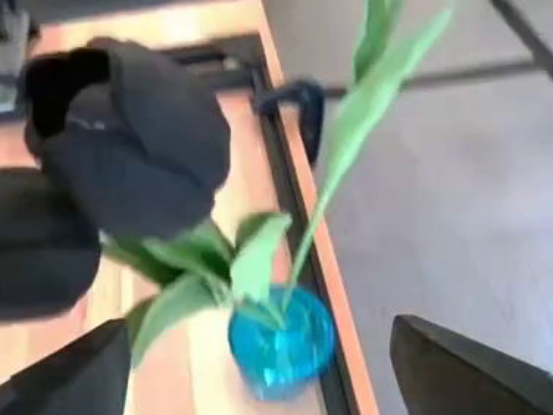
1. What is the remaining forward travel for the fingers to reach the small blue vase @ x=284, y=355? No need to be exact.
0.16 m
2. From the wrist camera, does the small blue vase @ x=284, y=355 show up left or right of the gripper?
right
